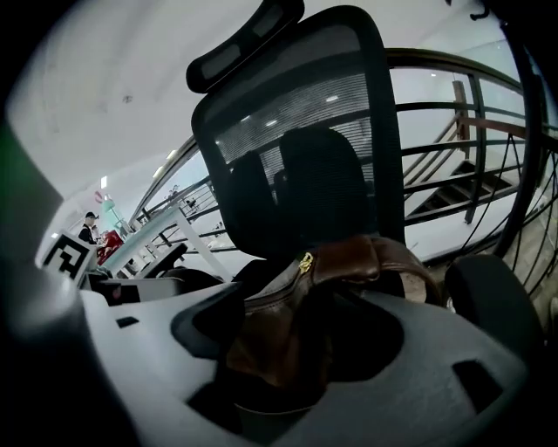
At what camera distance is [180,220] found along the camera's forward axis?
0.658 metres

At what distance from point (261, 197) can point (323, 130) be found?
0.586ft

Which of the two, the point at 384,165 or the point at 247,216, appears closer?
the point at 384,165

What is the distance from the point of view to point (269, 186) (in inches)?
10.50

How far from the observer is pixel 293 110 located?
190 millimetres

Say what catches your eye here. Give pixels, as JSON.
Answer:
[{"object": "bag", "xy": [340, 262]}]

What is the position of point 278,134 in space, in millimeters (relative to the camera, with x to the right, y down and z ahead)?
(-3, -159, 219)

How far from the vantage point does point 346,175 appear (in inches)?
7.39

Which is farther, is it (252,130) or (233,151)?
(233,151)

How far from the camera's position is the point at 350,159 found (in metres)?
0.177

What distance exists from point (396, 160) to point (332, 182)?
103mm

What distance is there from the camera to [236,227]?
14.22 inches

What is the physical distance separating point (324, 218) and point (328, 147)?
0.406 feet

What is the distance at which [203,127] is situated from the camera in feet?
0.988

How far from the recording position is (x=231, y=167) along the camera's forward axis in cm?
30.0

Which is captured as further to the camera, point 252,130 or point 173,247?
point 173,247

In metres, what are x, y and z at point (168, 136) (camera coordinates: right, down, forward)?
(-3.012, -2.267, 2.542)

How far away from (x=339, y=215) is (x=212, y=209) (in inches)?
31.76
